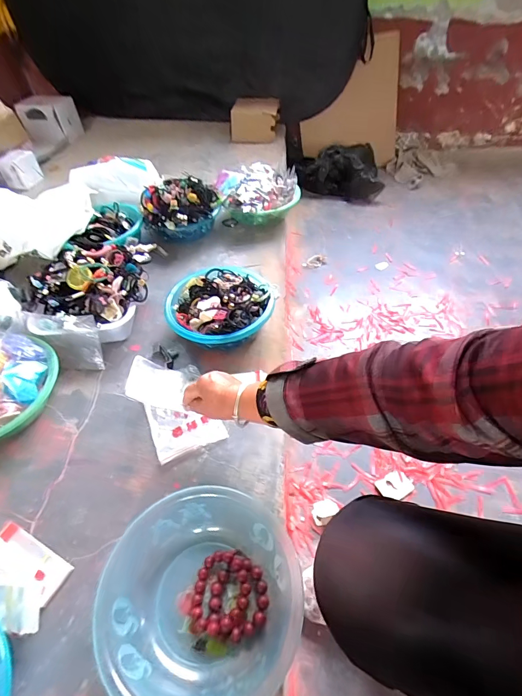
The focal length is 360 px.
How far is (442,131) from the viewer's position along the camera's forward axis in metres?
1.821

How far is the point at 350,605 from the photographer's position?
11.16 inches

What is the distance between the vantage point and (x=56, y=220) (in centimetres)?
98.9

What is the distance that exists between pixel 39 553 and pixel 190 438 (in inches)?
10.22

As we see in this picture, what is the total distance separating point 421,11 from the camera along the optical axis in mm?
1588

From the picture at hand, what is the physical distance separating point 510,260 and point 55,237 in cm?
146.9

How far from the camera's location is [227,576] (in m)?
0.484

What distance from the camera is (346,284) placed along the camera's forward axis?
120.1cm

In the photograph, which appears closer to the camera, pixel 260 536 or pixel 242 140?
pixel 260 536

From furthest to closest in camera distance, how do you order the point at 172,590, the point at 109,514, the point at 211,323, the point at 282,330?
1. the point at 282,330
2. the point at 211,323
3. the point at 109,514
4. the point at 172,590

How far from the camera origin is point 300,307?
112.8cm

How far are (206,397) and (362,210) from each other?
1.328 m

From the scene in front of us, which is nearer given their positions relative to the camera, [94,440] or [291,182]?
[94,440]

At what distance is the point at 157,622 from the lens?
46.0 cm

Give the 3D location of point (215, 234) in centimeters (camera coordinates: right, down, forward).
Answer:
(-13.6, -34.1, 108.5)

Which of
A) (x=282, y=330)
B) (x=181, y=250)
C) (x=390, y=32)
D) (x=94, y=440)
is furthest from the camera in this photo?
(x=390, y=32)

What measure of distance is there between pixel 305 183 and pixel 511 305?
986 mm

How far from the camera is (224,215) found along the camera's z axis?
1.070 metres

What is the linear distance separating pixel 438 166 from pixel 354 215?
59.2cm

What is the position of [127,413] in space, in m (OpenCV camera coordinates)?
(-0.243, 0.120, 0.658)

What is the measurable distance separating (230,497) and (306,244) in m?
1.069

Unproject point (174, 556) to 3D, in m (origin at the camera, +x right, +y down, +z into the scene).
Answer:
(-0.121, 0.292, 0.506)

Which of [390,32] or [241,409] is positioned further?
[390,32]
